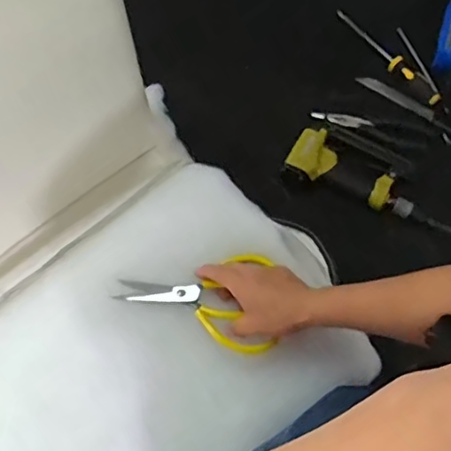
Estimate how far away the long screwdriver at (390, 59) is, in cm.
102.6
